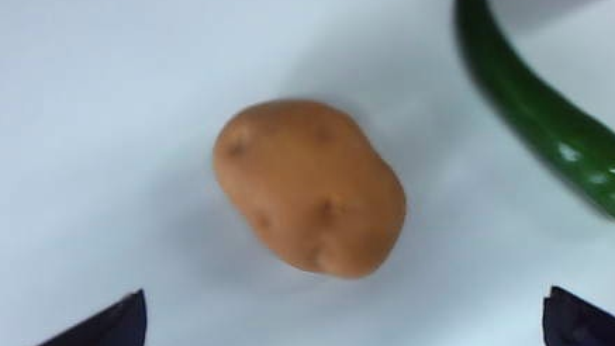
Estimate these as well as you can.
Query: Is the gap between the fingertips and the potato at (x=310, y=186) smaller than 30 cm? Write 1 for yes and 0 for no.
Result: 1
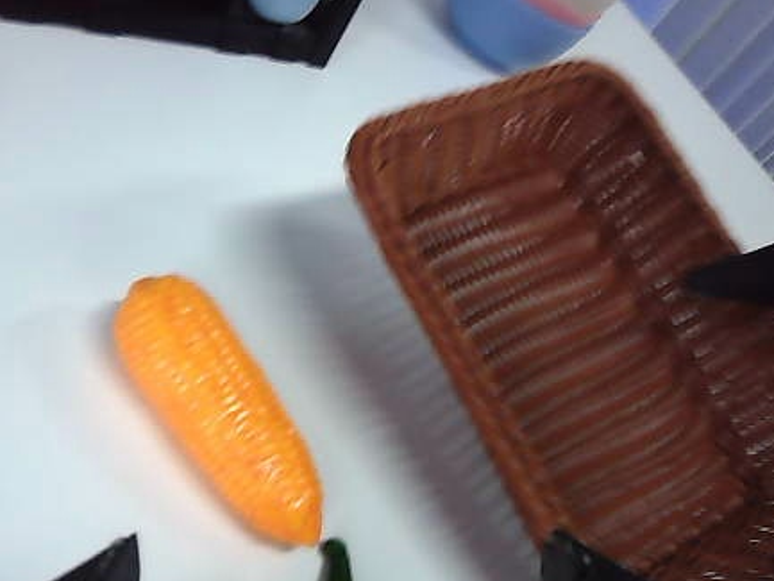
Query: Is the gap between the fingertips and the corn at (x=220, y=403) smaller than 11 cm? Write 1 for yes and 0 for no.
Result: 0
